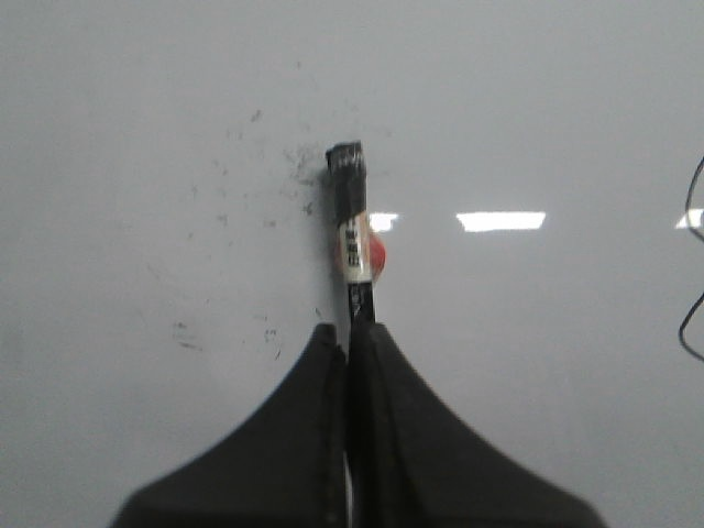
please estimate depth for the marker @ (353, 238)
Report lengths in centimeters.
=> 29.7 cm
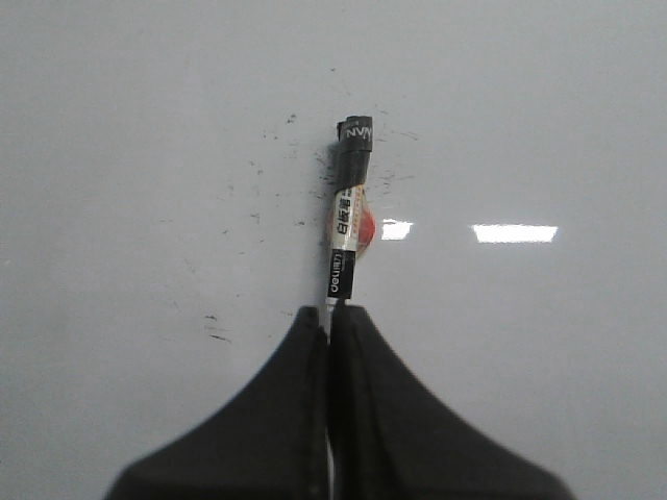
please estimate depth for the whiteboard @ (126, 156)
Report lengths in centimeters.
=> 32.9 cm
